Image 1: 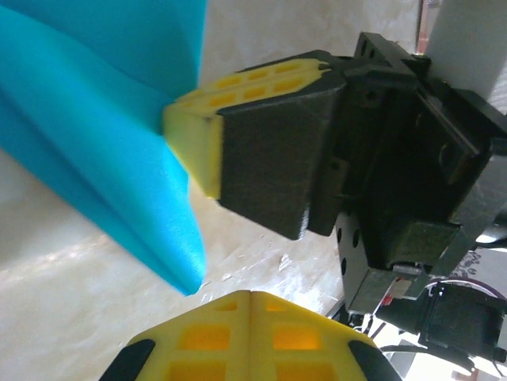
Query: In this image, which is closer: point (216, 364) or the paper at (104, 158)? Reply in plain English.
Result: Out of point (216, 364) and the paper at (104, 158), closest to the camera is point (216, 364).
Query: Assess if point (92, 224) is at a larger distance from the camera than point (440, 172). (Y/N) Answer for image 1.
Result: Y
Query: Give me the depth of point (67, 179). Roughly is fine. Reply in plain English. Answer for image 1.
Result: Measured from the camera, point (67, 179) is 105 mm away.
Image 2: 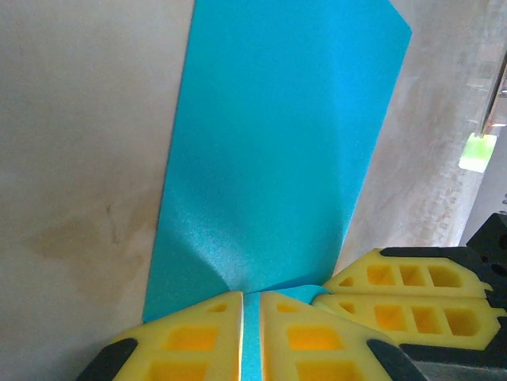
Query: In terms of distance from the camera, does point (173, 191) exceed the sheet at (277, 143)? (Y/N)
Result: N
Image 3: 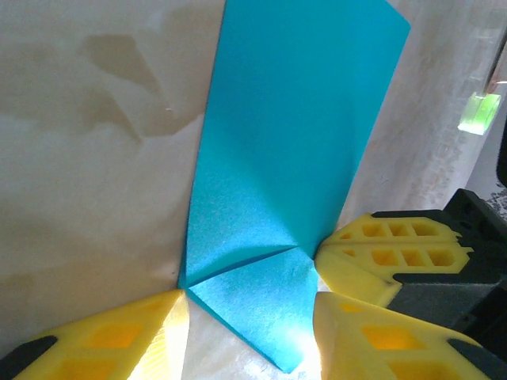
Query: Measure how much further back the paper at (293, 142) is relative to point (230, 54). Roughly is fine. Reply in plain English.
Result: Relative to point (230, 54), the paper at (293, 142) is further back by 33 mm.
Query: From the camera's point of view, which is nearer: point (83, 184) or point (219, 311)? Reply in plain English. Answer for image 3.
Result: When point (83, 184) and point (219, 311) are compared by distance to the camera, the closer is point (83, 184).
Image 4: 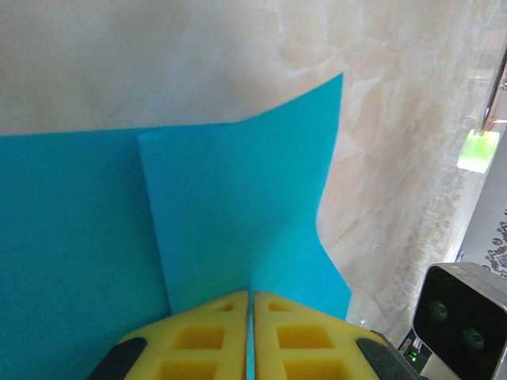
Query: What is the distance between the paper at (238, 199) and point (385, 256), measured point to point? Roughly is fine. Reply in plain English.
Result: A straight line from the paper at (238, 199) to point (385, 256) would be 165 mm long.
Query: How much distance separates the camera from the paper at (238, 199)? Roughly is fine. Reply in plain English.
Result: The range from the camera to the paper at (238, 199) is 78 mm.
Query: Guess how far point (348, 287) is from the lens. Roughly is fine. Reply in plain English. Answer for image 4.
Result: Looking through the camera, point (348, 287) is about 167 mm away.
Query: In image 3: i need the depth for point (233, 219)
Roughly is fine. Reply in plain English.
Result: The camera sees point (233, 219) at a depth of 99 mm.
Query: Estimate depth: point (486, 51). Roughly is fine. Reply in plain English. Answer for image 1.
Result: From where the picture was taken, point (486, 51) is about 94 mm away.
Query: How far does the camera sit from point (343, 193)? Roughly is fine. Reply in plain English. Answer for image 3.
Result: From where the picture was taken, point (343, 193) is about 155 mm away.
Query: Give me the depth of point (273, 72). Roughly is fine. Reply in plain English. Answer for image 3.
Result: Point (273, 72) is at a depth of 87 mm.
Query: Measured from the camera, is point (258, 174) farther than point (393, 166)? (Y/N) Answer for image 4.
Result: N
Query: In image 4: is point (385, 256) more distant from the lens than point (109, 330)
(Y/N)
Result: Y
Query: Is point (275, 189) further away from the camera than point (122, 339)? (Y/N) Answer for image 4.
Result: Y
